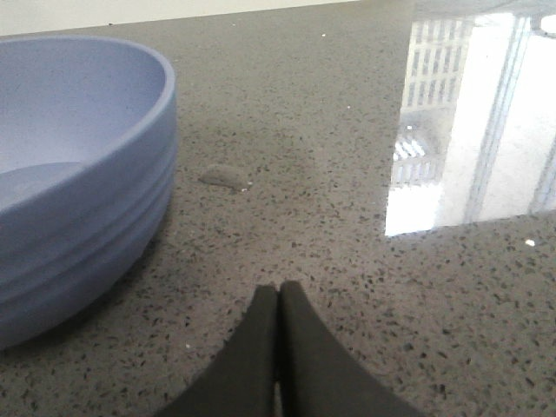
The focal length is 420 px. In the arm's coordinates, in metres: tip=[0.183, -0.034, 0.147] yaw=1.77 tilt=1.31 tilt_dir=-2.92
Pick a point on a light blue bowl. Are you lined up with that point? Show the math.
Light blue bowl: at (79, 174)
Where the gripper would land if lowered vertically: (291, 378)
Error right in the picture ≈ -0.047 m
Error up in the picture ≈ 0.014 m
Picture right, in the arm's axes = (cos(yaw), sin(yaw)) = (cos(1.77), sin(1.77)) = (-0.198, 0.980)
Picture up, in the arm's axes = (-sin(yaw), cos(yaw)) = (-0.980, -0.198)
Move = error right · picture right + error up · picture up = -0.047 · (-0.198, 0.980) + 0.014 · (-0.980, -0.198) = (-0.004, -0.049) m
Target = tip + move = (0.183, -0.034) + (-0.004, -0.049) = (0.179, -0.083) m
Length of the move = √((-0.004)² + (-0.049)²) = 0.049 m
Lined up (within 0.02 m)? 0.049 ≥ 0.02, so no
